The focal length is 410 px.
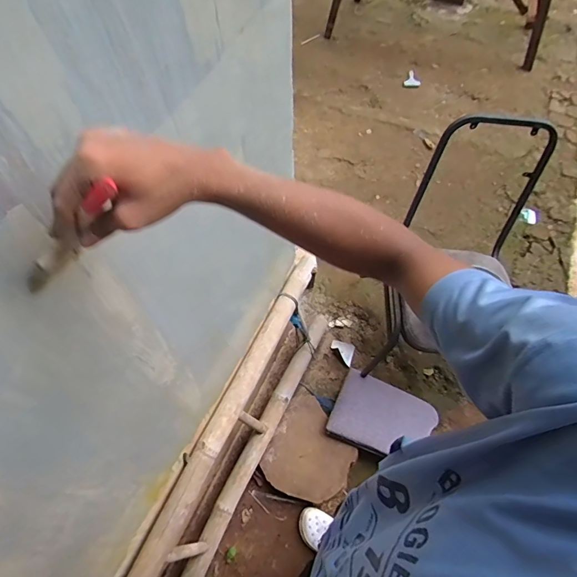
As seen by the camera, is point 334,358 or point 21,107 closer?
point 21,107

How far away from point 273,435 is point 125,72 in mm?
1328

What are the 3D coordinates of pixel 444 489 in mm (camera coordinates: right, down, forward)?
(135, 173, 351)

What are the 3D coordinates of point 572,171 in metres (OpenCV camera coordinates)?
(1.580, -0.650, 2.259)

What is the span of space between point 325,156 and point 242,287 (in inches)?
55.11

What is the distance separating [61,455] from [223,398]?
24.06 inches

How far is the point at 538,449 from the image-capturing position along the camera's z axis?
248 mm

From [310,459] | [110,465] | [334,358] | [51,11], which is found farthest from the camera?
[334,358]

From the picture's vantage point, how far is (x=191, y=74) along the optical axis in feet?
1.746

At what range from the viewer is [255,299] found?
1230 millimetres

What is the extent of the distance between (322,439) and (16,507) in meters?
1.117

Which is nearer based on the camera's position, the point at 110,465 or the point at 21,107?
the point at 21,107

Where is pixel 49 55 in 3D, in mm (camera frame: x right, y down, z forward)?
(-204, -198, 346)

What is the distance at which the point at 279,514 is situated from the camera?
4.693ft

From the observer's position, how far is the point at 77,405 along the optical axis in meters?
0.576

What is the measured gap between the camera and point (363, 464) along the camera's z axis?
4.754ft

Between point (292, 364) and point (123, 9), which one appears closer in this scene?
point (123, 9)

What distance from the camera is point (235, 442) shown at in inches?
61.13

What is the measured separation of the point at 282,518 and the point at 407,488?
120.3 centimetres

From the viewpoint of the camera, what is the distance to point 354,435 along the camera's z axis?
4.852 feet

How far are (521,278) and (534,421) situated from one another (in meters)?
1.888

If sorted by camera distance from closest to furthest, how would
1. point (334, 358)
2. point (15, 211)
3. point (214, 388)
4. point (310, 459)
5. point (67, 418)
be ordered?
point (15, 211), point (67, 418), point (214, 388), point (310, 459), point (334, 358)

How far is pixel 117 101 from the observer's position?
1.424ft
